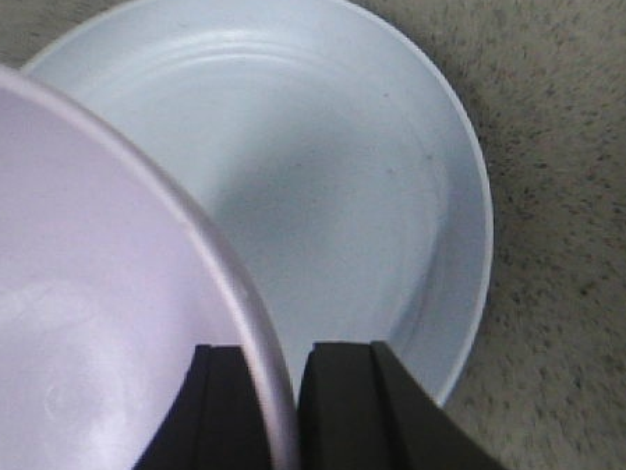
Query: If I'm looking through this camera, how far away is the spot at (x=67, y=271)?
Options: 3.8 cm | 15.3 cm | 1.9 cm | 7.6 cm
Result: 15.3 cm
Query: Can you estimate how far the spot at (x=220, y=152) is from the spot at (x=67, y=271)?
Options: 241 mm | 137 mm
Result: 137 mm
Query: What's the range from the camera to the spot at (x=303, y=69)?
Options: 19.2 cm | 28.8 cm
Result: 28.8 cm
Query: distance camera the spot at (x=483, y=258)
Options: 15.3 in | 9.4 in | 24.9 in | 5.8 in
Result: 9.4 in
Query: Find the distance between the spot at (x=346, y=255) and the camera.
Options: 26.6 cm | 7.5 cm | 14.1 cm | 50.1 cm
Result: 26.6 cm
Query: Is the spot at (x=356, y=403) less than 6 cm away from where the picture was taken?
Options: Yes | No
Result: No
